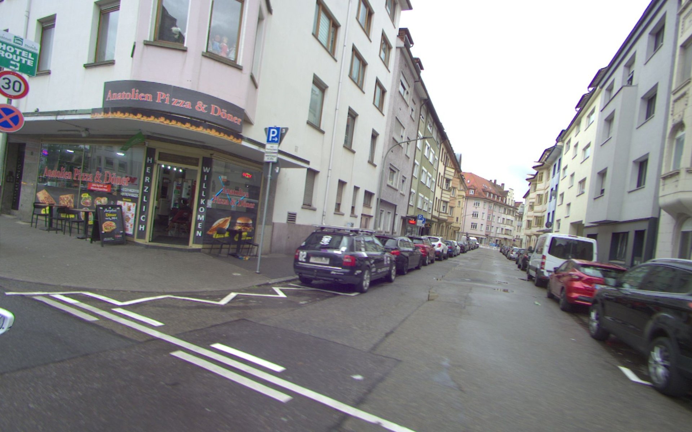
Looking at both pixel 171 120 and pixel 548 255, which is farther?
pixel 548 255

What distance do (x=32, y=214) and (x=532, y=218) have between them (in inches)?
2655

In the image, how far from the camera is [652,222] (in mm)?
15634

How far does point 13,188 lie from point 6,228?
455cm

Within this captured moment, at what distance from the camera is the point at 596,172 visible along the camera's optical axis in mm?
22772

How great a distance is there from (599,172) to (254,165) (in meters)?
21.6

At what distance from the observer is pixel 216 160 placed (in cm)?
1025

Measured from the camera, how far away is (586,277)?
9480 mm

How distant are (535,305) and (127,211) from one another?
1176 cm

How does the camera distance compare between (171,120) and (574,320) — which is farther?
(574,320)

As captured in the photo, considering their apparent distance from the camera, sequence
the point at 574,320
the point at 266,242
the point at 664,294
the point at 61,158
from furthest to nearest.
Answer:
the point at 61,158, the point at 266,242, the point at 574,320, the point at 664,294

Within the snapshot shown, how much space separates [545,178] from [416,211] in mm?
28439

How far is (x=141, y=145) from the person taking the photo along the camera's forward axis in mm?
9512

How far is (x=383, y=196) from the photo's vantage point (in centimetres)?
2403

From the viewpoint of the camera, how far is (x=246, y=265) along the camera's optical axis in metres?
9.86

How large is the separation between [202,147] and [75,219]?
190 inches

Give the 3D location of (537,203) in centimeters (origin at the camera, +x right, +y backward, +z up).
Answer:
(2884, -5413, 323)

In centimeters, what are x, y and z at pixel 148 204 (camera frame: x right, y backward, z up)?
(-535, -955, 54)

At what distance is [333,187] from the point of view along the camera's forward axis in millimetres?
17142

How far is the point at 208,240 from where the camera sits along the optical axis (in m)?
10.1

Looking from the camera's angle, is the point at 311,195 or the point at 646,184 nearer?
the point at 311,195

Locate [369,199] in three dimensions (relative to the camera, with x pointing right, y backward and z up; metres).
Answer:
(1.46, -23.27, 1.65)

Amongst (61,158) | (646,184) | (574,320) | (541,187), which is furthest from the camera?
(541,187)
